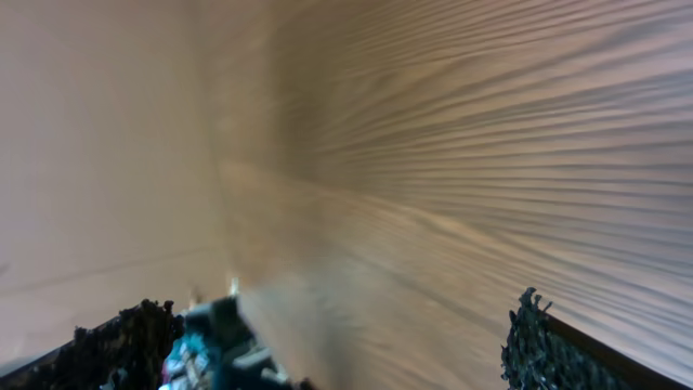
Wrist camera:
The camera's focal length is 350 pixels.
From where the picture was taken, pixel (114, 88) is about 29 inches away.
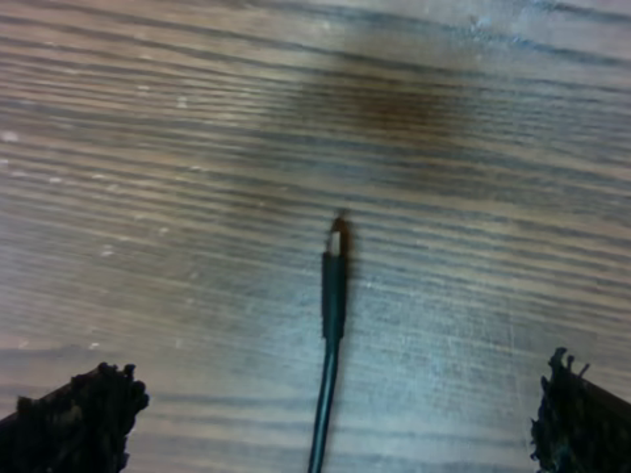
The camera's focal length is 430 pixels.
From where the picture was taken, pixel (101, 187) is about 6 inches away.
